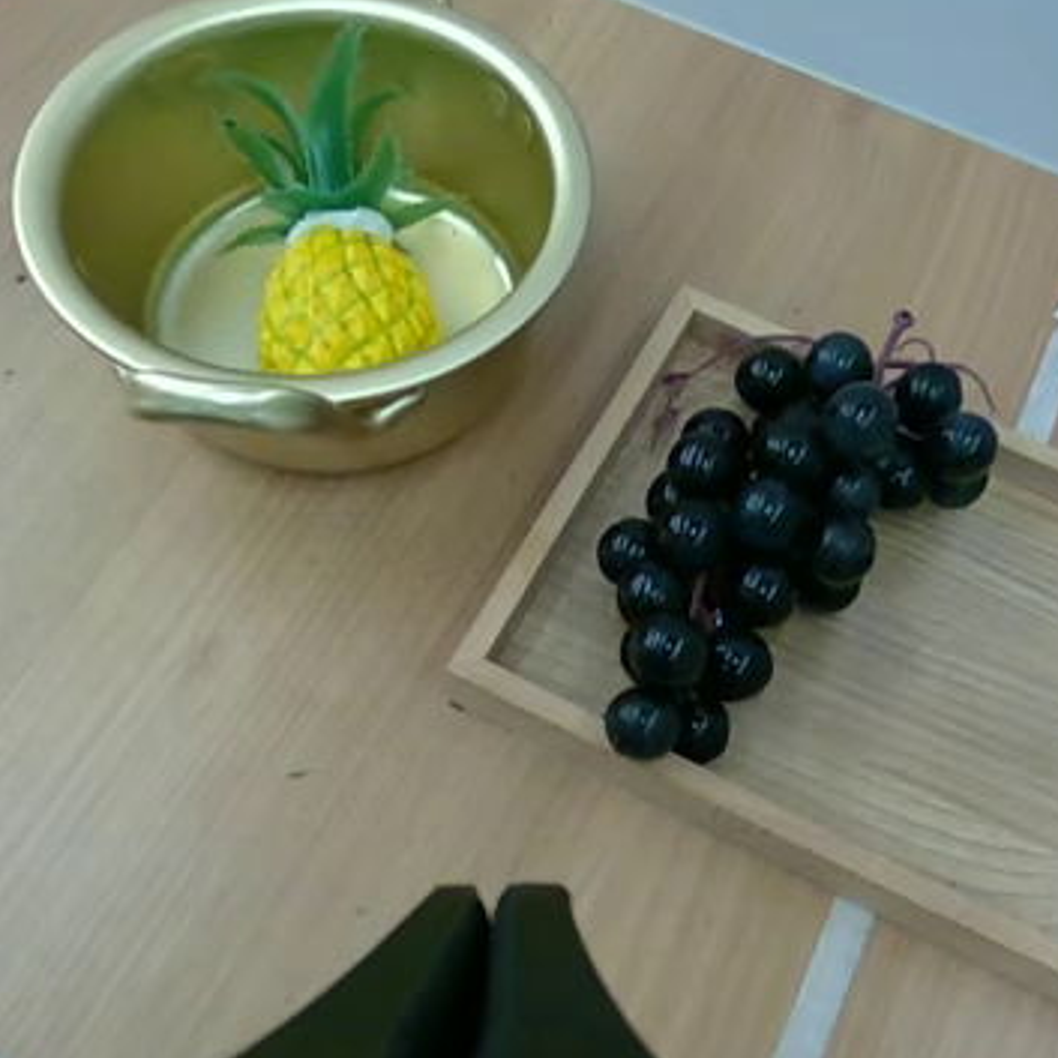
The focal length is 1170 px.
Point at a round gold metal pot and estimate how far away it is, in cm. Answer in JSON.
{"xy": [531, 148], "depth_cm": 37.2}
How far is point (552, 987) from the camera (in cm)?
9.3
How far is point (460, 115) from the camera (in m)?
0.392
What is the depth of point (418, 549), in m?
0.371
